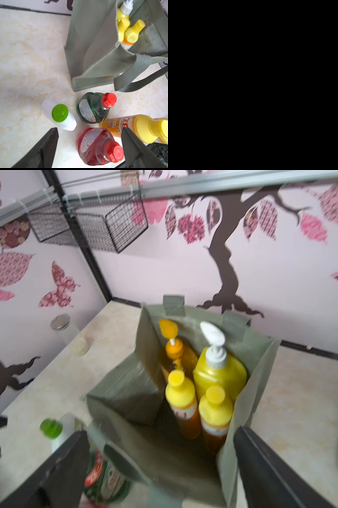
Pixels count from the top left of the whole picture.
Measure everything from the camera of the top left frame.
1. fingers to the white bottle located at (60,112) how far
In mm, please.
78 millimeters
